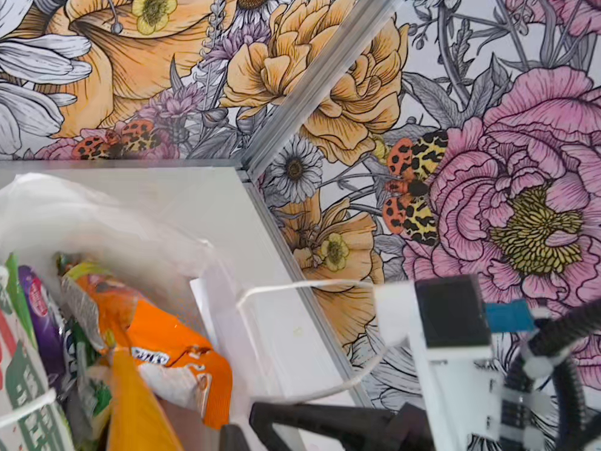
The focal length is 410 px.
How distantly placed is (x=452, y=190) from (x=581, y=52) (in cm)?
19.0

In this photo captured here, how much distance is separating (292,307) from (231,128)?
32.2cm

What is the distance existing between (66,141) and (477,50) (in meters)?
0.577

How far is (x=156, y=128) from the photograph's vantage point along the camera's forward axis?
639 millimetres

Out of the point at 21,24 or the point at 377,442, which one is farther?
the point at 21,24

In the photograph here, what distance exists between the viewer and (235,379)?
0.280 m

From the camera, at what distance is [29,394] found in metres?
0.187

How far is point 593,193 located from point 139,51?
0.554 meters

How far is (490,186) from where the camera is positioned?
2.053 ft

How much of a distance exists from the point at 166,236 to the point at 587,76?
50.6 cm

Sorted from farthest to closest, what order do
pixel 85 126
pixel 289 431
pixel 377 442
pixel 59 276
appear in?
pixel 85 126 > pixel 59 276 > pixel 289 431 > pixel 377 442

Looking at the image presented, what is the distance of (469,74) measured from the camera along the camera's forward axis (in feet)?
2.063

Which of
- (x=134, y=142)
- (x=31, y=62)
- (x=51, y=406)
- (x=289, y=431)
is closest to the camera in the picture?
(x=51, y=406)

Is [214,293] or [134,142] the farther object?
[134,142]

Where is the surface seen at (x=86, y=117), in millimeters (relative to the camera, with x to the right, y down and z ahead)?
(-307, -148, 535)

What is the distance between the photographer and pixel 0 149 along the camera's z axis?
48.7 centimetres

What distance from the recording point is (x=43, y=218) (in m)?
0.255

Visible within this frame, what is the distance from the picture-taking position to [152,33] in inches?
19.40

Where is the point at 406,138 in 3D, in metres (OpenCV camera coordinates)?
(0.148, -0.123, 0.688)

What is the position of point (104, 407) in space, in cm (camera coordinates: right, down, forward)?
(-13.8, 12.2, 26.6)

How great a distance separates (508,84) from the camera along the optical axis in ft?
1.978

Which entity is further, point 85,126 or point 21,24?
point 85,126

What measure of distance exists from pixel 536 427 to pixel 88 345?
27.1 centimetres
